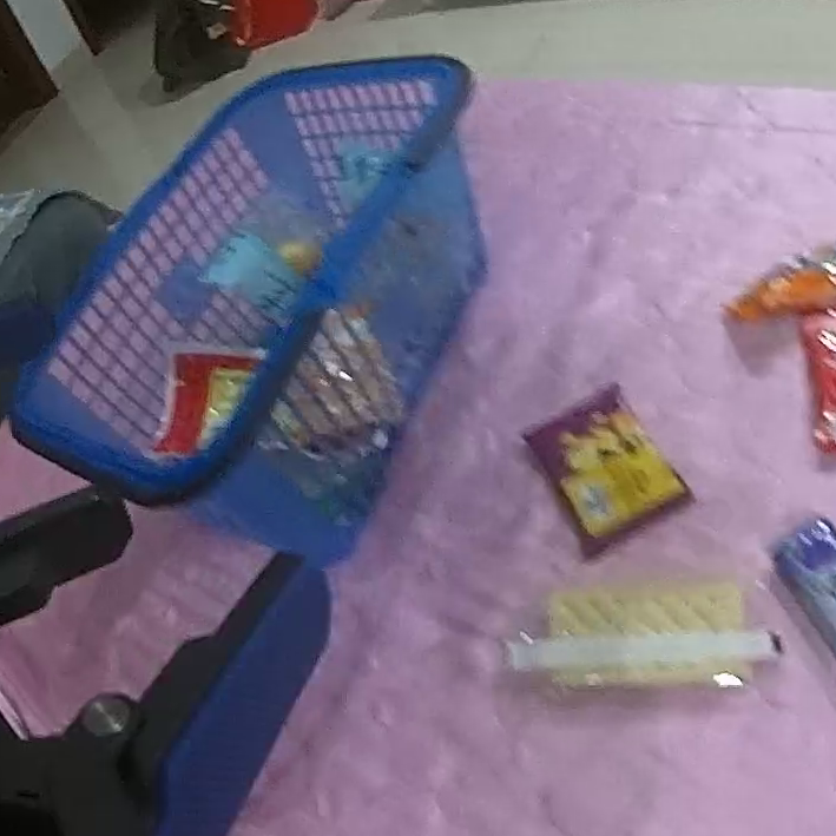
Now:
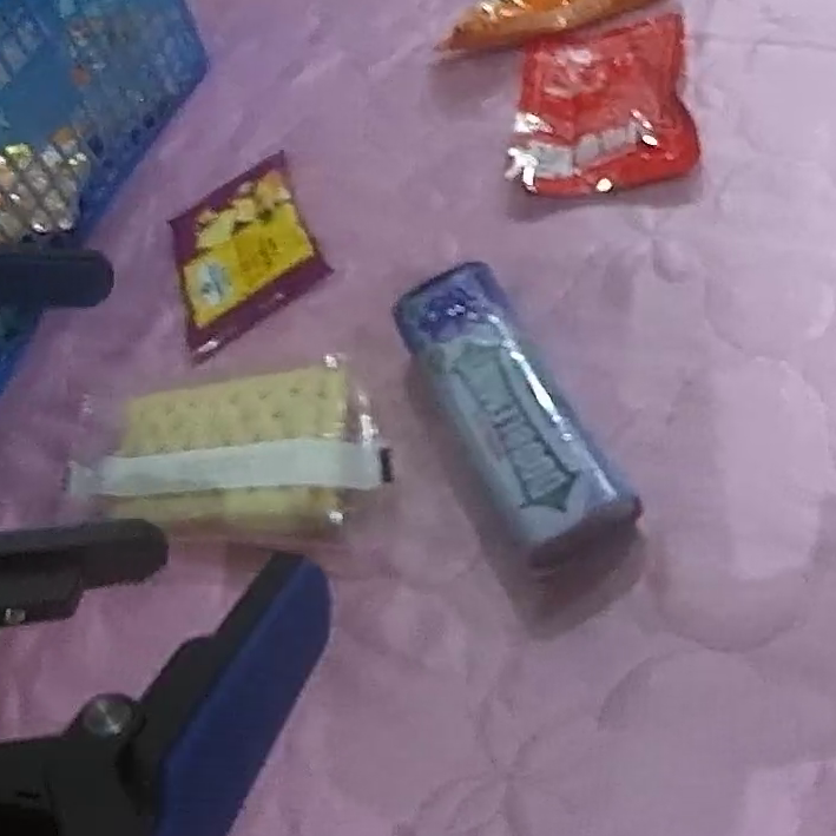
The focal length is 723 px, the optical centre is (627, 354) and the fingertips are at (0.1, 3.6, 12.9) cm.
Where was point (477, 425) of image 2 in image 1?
out of view
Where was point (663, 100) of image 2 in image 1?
out of view
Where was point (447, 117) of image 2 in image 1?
[749, 372]
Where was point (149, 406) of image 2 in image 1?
[572, 599]
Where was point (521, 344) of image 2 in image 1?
out of view
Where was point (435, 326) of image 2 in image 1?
[807, 560]
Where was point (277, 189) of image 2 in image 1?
[632, 425]
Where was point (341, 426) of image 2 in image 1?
[743, 620]
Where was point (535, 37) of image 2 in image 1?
[806, 309]
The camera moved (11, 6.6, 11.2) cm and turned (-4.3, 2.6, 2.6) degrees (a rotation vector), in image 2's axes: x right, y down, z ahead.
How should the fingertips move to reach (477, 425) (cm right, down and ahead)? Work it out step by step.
Match in image 1: out of view, so can't triangulate
Estimated depth ≈ 15.7 cm
Right of the camera = (x − centre x) × depth / focal length = (477 − 627) × 15.7 / 723 = -3.3 cm
Down from the camera = (y − centre y) × depth / focal length = (425 − 354) × 15.7 / 723 = 1.5 cm
From the fingertips = (right, down, depth) − fingertips = (-3.3, 1.5, 15.7) − (0.1, 3.6, 12.9) = (-3.4, -2.1, 2.8) cm
If I closed now, would that point be between the fingertips? no
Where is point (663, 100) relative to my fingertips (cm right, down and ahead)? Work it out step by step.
Match in image 1: out of view, so can't triangulate
Estimated depth ≈ 22.3 cm
Right of the camera ≈ 1.2 cm
Down from the camera ≈ -8.2 cm
From the fingertips = (right, down, depth) − fingertips = (1.2, -8.2, 22.3) − (0.1, 3.6, 12.9) = (1.1, -11.8, 9.4) cm
If I closed now, would that point be between the fingertips? no
